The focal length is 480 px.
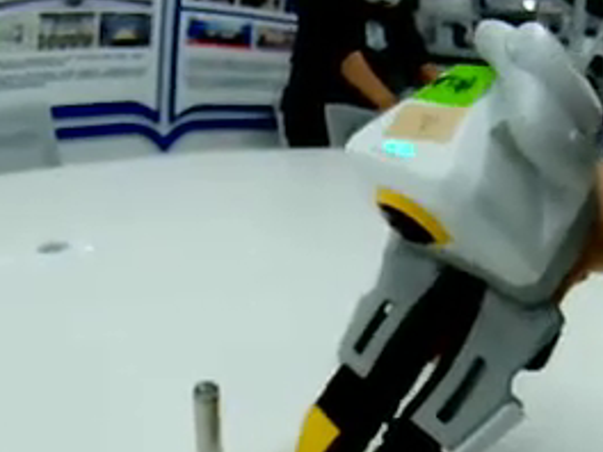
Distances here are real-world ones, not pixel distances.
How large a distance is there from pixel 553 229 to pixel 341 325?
0.256 meters

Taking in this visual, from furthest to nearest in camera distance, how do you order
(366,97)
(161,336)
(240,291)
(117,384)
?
(366,97) → (240,291) → (161,336) → (117,384)

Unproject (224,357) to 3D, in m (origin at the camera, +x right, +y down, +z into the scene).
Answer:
(-0.052, 0.088, 0.315)

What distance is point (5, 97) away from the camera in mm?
1793

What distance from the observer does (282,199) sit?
29.98 inches

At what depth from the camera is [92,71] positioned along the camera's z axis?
6.638ft

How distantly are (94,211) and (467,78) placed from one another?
0.612m

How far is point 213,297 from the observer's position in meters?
0.403

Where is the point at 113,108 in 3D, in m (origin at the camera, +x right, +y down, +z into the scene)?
(-0.890, -0.577, 2.143)

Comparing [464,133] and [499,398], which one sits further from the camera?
[499,398]

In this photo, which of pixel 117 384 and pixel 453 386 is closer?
pixel 453 386

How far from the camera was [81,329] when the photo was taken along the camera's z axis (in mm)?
332

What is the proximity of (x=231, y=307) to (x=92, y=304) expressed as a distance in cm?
11.8

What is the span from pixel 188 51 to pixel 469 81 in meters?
2.398

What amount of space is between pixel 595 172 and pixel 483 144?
0.166 feet

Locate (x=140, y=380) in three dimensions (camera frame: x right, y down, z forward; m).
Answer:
(-0.102, 0.095, 0.280)

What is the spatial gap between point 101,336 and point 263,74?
246.9cm

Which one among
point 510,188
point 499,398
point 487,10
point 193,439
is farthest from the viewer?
point 487,10

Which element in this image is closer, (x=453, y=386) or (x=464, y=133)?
(x=464, y=133)

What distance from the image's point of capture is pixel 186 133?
7.965 ft

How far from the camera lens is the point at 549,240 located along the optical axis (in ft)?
0.433

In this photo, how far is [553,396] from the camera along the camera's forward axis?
28.6 centimetres

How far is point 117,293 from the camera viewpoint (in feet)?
1.301
